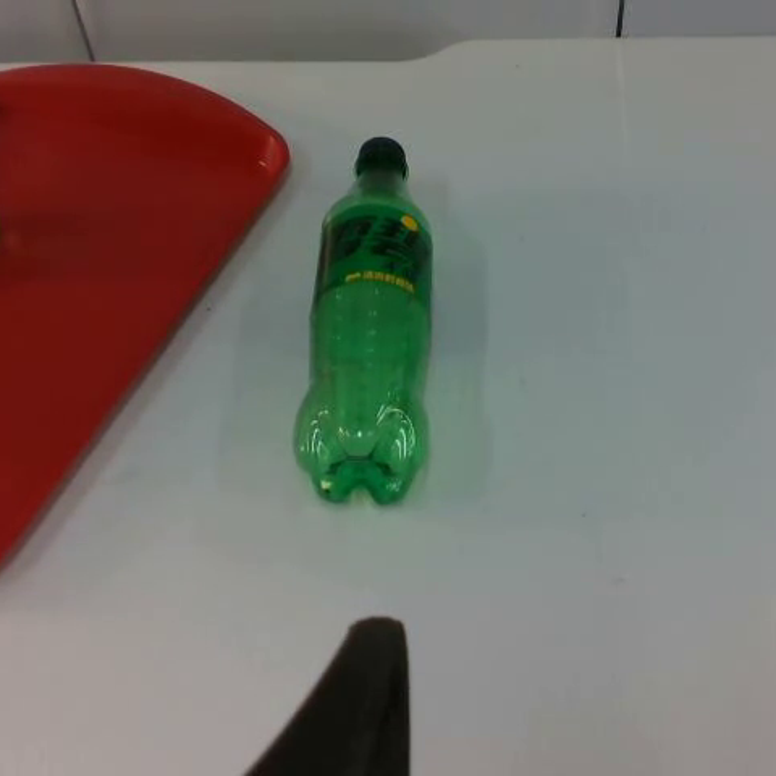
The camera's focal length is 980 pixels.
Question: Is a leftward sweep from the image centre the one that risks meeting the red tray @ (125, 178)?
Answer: yes

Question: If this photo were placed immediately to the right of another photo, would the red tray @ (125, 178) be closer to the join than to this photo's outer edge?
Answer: yes

